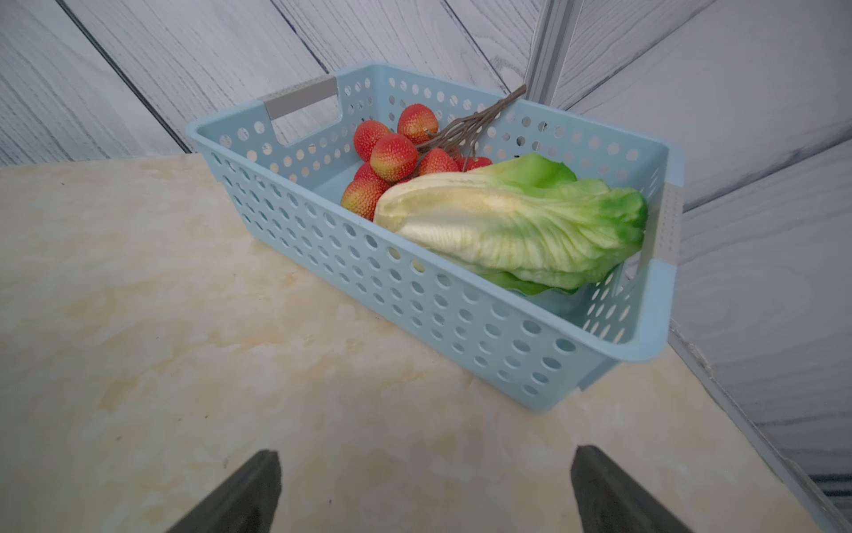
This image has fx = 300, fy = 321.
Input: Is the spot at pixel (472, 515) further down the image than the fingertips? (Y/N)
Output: Y.
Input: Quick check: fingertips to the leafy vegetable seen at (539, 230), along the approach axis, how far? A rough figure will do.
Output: 4 in.
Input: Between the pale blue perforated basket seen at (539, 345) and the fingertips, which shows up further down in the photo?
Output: The fingertips.
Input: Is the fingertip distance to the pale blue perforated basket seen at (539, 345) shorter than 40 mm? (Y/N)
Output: N
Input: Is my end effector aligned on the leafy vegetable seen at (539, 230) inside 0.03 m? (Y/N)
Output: N
